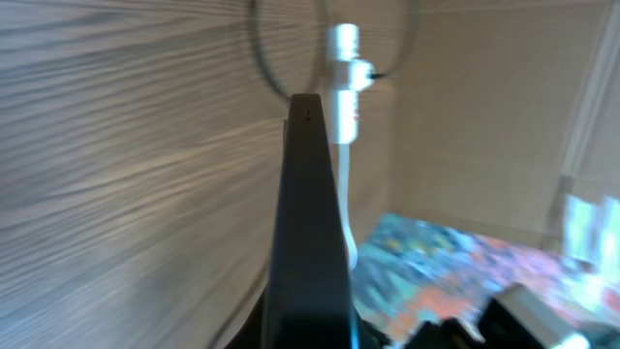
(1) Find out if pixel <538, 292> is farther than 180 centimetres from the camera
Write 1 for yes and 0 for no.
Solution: 0
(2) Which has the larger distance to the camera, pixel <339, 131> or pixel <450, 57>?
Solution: Pixel <450, 57>.
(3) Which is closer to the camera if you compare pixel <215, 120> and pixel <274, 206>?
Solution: Pixel <215, 120>.
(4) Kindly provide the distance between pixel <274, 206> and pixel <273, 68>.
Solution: 19.8 centimetres.
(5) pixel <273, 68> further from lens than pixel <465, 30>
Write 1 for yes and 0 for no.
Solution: 0
